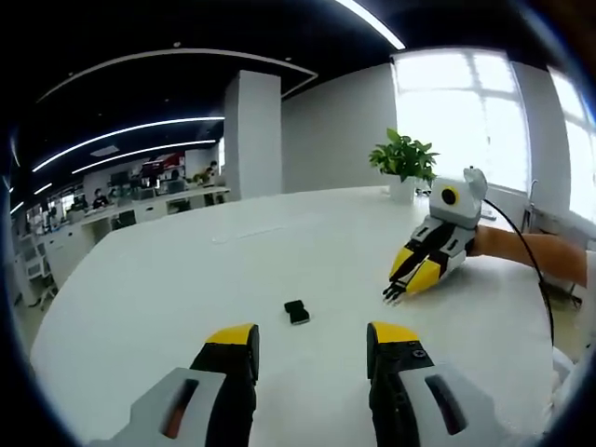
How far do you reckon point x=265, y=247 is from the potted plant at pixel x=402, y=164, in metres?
Straight line: 0.787 m.

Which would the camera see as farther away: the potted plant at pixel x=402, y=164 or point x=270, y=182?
Point x=270, y=182 is farther.

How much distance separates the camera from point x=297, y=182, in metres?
Close to 3.727 m.

